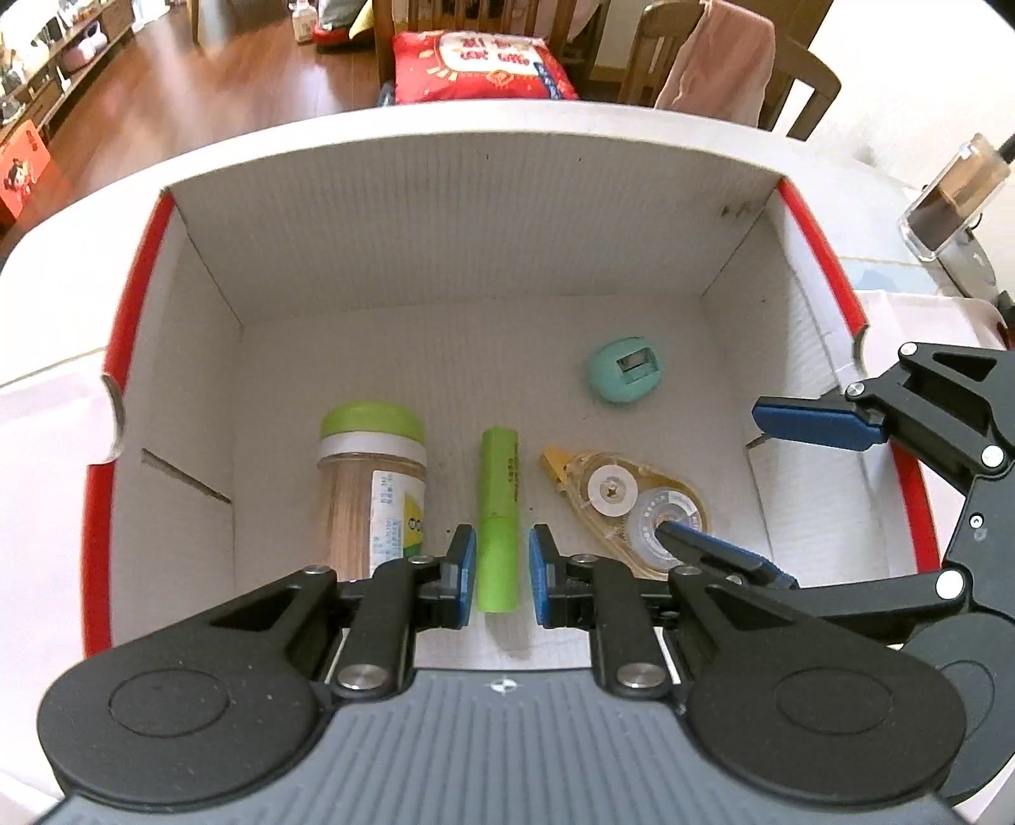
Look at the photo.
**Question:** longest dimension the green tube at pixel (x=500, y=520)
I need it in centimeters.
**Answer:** 8.1 cm

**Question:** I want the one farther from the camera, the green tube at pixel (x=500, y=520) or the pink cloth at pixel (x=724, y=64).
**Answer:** the pink cloth

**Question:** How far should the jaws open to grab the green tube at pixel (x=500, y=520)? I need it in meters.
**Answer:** 0.018 m

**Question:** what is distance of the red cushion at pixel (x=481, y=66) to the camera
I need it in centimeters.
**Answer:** 66.8 cm

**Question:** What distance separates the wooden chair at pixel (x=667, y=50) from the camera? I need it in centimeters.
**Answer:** 58.4 cm

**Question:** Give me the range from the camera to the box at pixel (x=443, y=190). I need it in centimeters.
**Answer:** 17.7 cm

